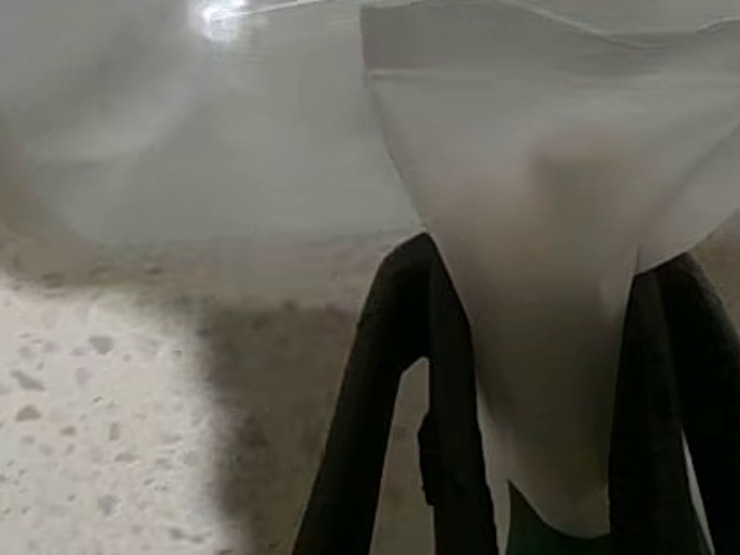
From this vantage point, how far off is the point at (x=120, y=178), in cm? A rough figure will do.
22
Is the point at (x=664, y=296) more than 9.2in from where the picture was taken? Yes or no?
no
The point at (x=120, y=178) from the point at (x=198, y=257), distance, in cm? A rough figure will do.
3
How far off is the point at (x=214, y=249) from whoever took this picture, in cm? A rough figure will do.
20
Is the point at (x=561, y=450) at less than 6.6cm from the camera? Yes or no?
no
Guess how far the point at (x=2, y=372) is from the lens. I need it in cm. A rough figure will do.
21
